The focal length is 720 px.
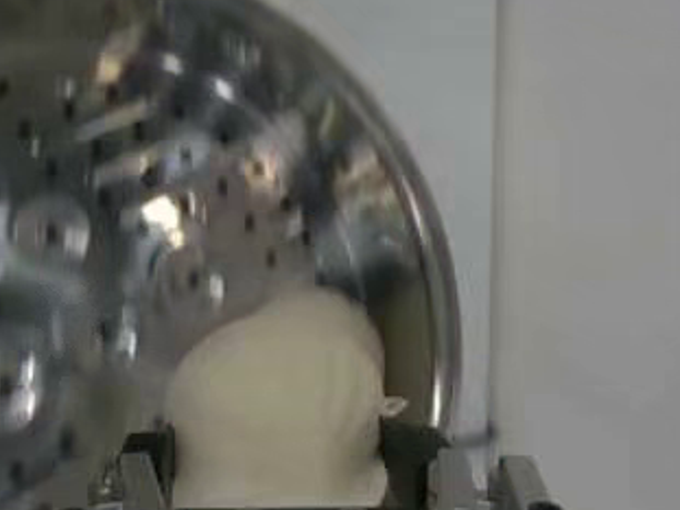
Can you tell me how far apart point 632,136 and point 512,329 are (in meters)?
0.173

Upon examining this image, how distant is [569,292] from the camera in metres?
0.574

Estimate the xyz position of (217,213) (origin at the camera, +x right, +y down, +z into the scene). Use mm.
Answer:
(-63, -21, 363)

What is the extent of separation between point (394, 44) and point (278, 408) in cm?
47.6

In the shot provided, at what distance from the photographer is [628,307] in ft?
1.729

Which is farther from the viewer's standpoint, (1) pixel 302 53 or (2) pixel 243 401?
(1) pixel 302 53

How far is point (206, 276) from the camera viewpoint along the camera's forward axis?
352 mm

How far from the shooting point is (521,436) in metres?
0.582

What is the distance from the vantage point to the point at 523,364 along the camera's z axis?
1.968ft

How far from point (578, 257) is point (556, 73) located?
6.61 inches

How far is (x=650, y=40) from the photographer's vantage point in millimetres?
562

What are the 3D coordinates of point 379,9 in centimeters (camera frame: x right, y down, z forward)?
(3.2, -21.3, 64.3)

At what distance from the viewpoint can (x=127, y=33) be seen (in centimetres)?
33.2

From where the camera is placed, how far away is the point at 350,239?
1.212 ft

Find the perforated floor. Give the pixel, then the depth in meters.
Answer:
(16,333), 0.308 meters

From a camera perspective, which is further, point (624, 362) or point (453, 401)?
point (624, 362)

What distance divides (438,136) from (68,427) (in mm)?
427

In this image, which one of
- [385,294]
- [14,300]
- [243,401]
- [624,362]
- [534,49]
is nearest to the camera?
[243,401]
